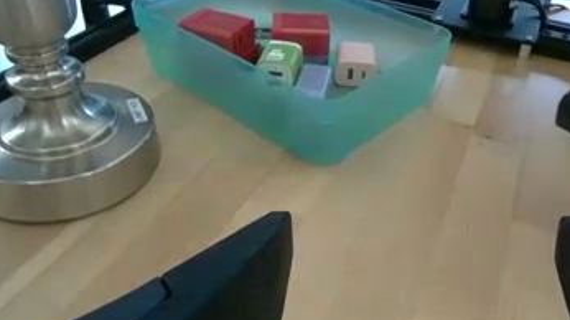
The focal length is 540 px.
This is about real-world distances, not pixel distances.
[request] What is the direct line distance between the spot at (78, 230) and the spot at (137, 9)?
[reply] about 9.1 in
[request] What depth would a depth sensor at the camera report for the spot at (137, 9)?
[reply] about 20.4 in
[request] Please estimate how far the spot at (532, 241) lies from the spot at (71, 2).
[reply] about 13.8 in
